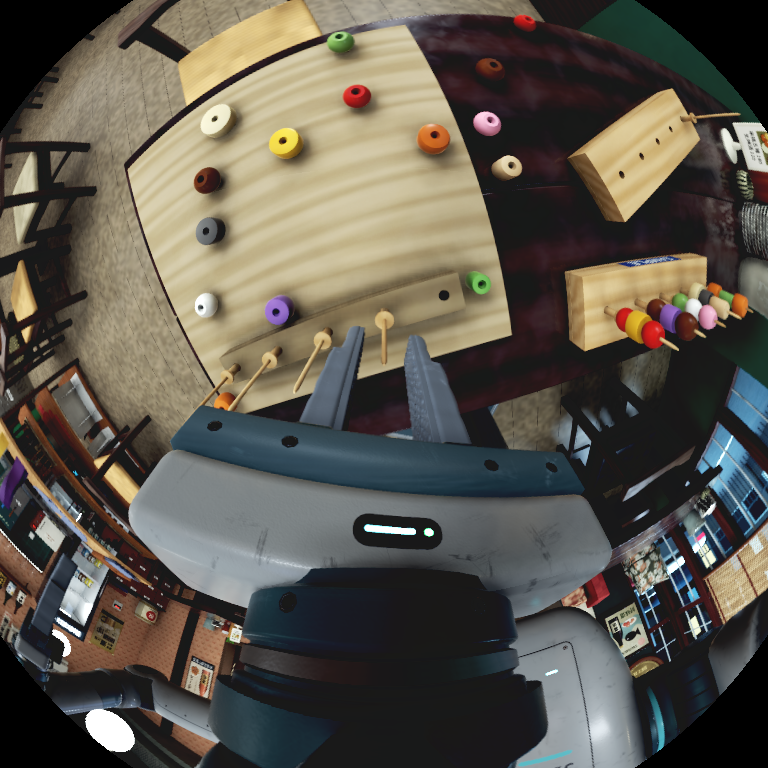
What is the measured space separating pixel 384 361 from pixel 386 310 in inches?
4.60

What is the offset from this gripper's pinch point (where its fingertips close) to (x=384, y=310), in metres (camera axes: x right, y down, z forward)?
(0.000, -0.045, 0.066)

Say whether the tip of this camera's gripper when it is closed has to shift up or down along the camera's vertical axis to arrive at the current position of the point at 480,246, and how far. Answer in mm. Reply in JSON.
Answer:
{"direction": "up", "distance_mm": 125}

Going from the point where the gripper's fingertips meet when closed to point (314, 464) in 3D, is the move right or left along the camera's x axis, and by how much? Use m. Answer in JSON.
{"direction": "left", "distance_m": 0.018}

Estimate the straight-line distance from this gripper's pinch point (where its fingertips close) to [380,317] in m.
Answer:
0.061

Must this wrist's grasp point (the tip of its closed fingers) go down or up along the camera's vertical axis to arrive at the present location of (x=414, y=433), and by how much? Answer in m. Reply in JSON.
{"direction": "down", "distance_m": 0.053}

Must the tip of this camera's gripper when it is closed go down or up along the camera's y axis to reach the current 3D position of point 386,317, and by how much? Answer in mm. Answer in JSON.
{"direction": "up", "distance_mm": 34}

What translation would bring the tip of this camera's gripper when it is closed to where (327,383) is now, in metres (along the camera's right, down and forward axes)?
(-0.026, 0.029, -0.085)

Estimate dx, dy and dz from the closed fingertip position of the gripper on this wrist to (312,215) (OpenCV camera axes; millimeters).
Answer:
(-78, -154, 49)

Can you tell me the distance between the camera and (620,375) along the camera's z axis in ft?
3.925

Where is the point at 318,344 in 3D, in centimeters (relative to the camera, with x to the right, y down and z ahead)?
(-6.2, -3.7, 25.6)

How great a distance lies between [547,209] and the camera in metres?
0.247

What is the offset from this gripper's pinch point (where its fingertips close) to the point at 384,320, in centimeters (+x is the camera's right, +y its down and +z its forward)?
(0.0, -3.0, 4.5)

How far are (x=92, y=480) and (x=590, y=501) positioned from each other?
2.794 meters

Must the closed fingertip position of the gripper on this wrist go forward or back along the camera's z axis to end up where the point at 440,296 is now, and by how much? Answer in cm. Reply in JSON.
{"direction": "forward", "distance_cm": 8.8}

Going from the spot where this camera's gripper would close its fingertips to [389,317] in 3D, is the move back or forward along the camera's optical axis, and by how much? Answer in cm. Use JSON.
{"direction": "forward", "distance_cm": 5.0}

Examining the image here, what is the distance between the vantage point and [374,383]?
36.8 centimetres

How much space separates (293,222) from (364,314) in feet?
0.441

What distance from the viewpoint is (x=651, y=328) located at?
0.605ft

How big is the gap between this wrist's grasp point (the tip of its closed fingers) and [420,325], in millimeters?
127
